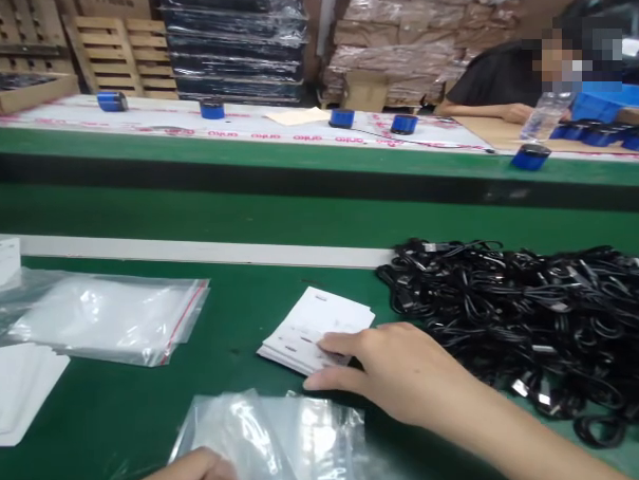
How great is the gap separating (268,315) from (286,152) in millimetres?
467

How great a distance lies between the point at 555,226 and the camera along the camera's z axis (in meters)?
0.656

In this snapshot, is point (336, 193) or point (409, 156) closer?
point (336, 193)

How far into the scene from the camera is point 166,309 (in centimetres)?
32.6

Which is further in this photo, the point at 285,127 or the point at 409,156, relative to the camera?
the point at 285,127

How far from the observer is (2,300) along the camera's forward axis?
31.8 cm

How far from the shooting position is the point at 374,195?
64.1cm

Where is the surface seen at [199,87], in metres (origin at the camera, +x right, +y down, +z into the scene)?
(-0.983, -1.648, 2.528)

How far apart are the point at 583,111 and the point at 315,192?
4.103 ft

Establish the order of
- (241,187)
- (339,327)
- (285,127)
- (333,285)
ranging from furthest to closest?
(285,127) > (241,187) > (333,285) > (339,327)

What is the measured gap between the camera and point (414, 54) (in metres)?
2.768

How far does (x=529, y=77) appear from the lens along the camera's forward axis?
95.0 centimetres

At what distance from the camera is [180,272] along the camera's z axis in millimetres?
374

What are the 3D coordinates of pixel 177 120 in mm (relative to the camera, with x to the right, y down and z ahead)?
(-346, -382, 762)

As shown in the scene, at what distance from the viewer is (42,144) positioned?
2.045ft

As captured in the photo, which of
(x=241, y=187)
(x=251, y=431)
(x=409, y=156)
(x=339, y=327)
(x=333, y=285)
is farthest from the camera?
(x=409, y=156)

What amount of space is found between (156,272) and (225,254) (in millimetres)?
78

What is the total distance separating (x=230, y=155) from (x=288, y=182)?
14.2cm

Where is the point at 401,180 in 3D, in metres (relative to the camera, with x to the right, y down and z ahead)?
(0.162, -0.156, 0.639)

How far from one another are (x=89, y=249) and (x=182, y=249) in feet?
0.360

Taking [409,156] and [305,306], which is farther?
[409,156]

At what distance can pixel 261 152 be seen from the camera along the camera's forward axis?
0.656 meters

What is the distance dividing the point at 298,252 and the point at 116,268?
0.205m
